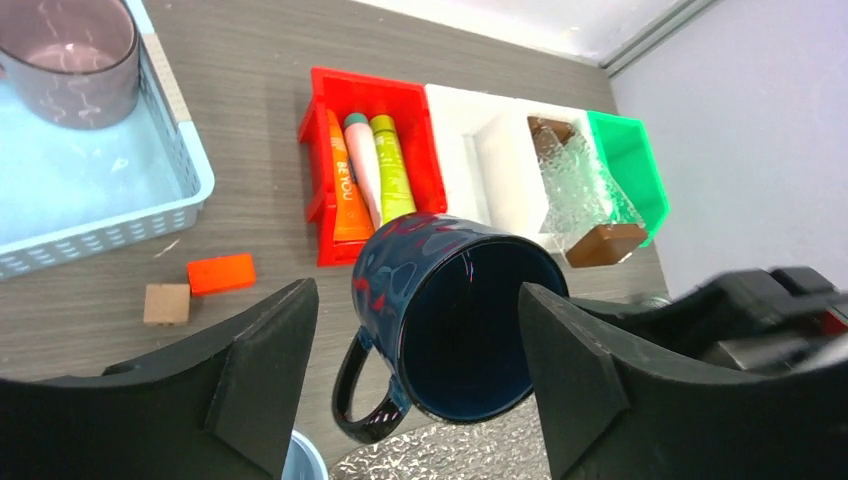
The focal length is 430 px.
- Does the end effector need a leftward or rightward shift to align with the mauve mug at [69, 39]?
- left
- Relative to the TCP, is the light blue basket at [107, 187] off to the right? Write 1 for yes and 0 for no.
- 0
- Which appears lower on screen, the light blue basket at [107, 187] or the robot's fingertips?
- In the picture, the robot's fingertips appear lower than the light blue basket at [107, 187].
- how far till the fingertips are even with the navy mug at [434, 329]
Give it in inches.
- Around 1.3 in forward.
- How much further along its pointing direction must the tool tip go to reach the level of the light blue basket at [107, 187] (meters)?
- 0.187 m along the approach axis.
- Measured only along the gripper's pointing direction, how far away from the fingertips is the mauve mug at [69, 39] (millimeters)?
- Estimated 276 mm.
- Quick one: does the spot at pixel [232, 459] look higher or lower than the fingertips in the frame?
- The spot at pixel [232, 459] is lower in the frame.
